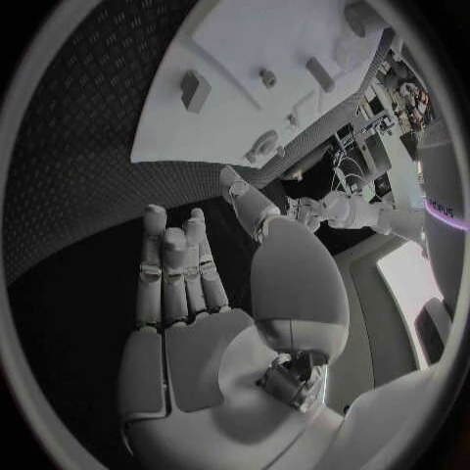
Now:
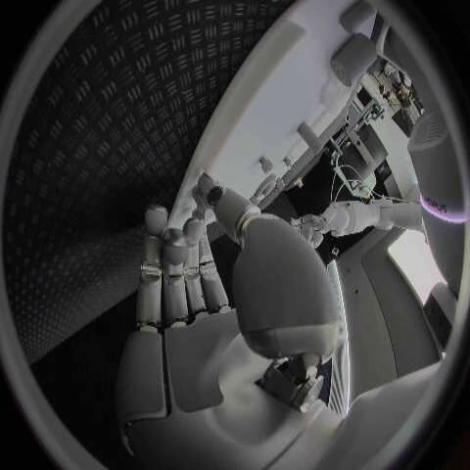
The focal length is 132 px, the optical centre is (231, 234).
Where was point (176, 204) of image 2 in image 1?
[153, 92]
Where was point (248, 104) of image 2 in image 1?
out of view
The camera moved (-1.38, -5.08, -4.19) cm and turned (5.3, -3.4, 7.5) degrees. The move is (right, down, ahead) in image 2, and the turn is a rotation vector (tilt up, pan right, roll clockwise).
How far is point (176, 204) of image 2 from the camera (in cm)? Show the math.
Same point in image 1: (153, 92)
Lens distortion: too large to triangulate
Depth ≈ 12.4 cm
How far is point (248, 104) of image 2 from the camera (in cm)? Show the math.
Same point in image 1: out of view, so can't triangulate
Depth ≈ 6.6 cm
